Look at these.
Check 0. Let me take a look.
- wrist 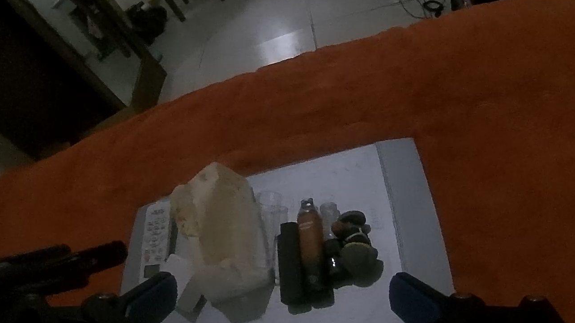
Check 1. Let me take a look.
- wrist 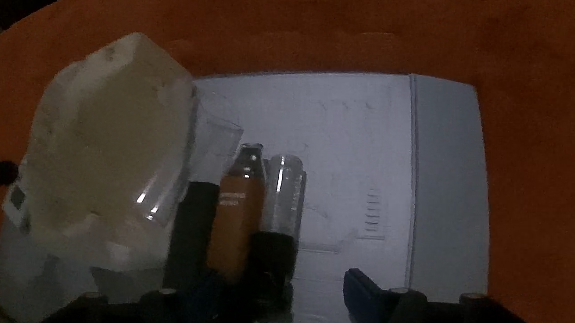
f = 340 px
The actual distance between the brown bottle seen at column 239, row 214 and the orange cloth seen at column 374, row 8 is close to 19.2 cm.
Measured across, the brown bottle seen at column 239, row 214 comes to 2.4 cm.
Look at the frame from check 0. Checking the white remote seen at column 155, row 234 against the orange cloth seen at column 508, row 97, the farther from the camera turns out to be the white remote.
